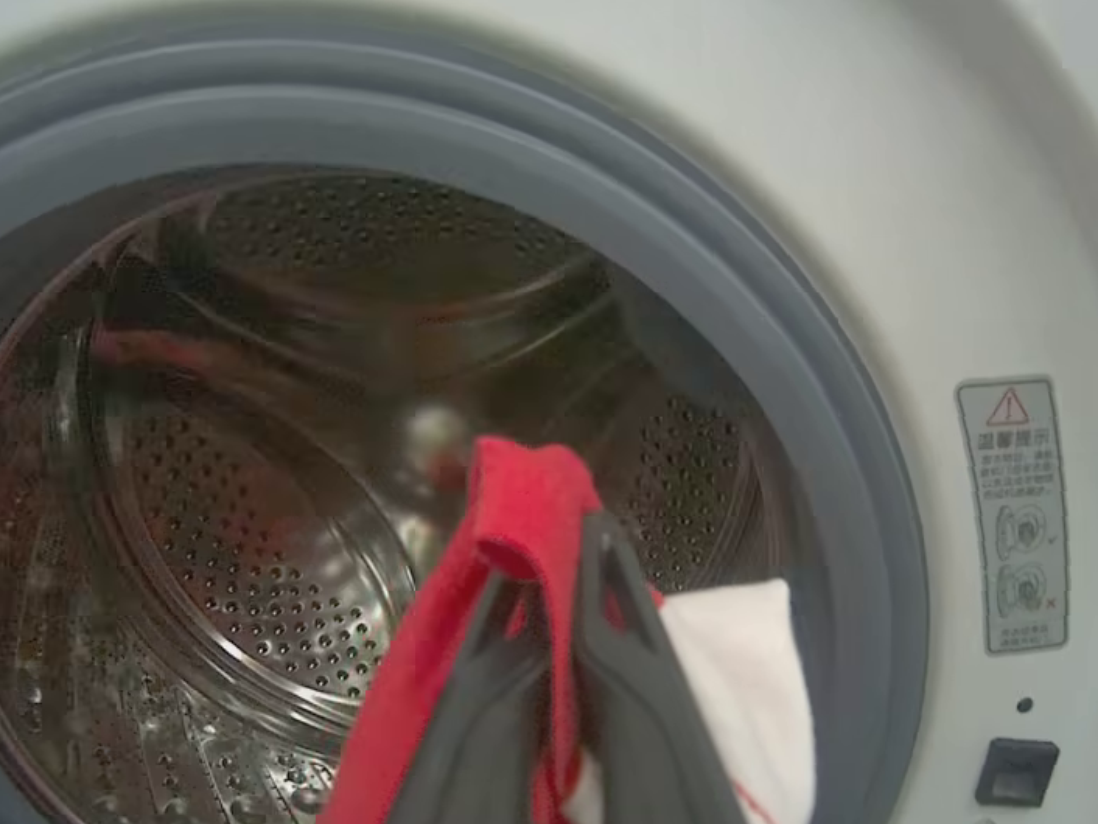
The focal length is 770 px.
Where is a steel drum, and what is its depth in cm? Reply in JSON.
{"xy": [255, 492], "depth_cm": 56.1}
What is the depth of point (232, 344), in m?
0.52
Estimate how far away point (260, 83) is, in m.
0.18
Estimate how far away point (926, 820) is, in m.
0.23
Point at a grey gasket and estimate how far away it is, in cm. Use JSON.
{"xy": [815, 384], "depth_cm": 20.4}
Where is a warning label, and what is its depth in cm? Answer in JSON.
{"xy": [1016, 516], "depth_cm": 21.6}
